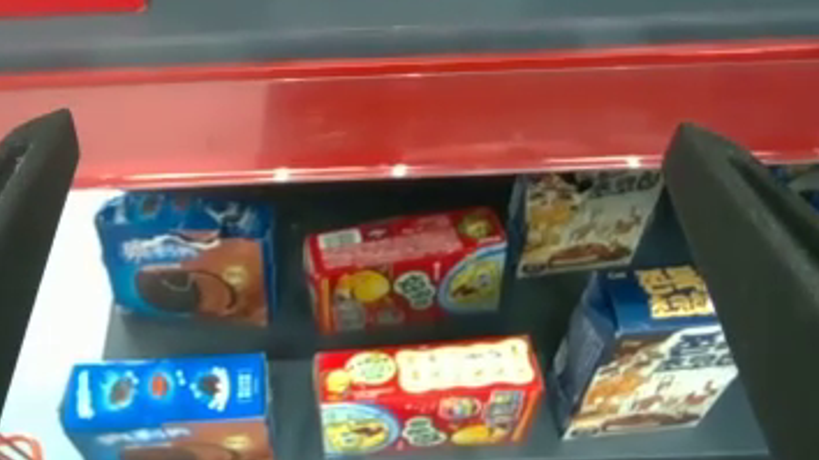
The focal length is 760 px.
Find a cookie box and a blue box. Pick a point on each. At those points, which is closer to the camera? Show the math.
Cookie box: pixel (415, 398), depth ≈ 50.4 cm
Blue box: pixel (188, 243), depth ≈ 57.9 cm
Compare the depths: 50.4 < 57.9
Answer: cookie box
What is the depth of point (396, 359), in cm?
51.7
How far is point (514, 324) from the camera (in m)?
0.616
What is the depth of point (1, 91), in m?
0.242
